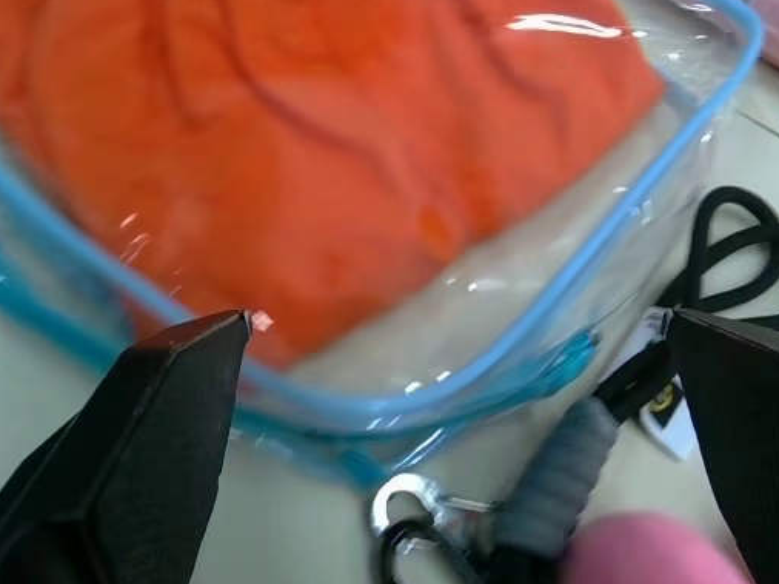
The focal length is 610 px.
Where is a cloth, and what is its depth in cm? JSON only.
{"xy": [287, 108], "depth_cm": 15.0}
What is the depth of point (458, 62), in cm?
16.9
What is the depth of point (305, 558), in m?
0.14
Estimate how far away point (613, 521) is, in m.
0.14
